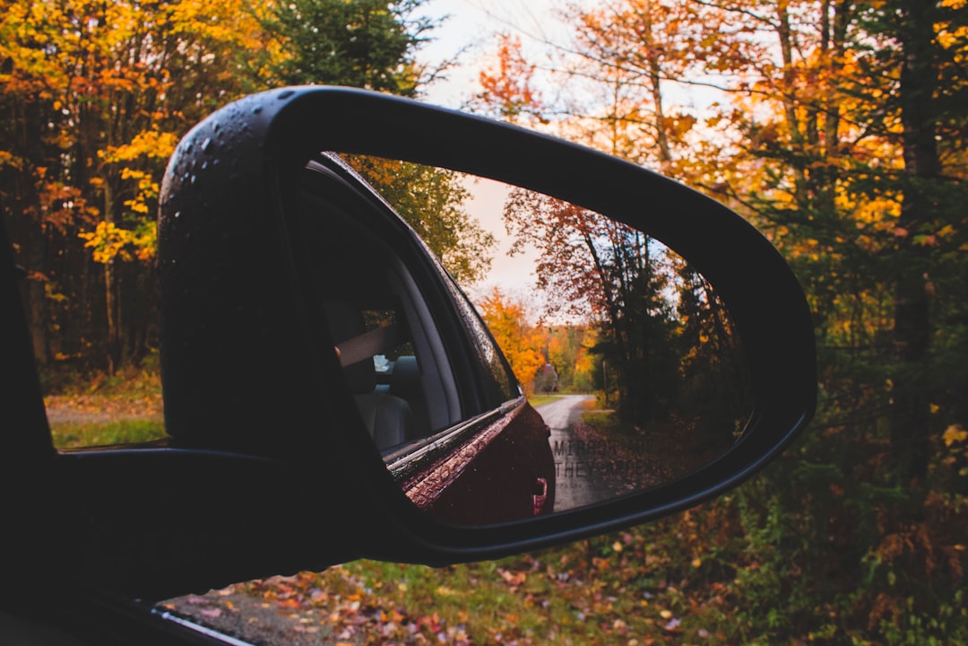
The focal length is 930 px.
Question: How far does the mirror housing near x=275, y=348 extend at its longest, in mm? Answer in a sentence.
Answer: The overall length of the mirror housing near x=275, y=348 works out to 230 millimetres.

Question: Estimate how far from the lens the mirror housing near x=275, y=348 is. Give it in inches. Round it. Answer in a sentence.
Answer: The mirror housing near x=275, y=348 appears at a camera distance of 12 inches.

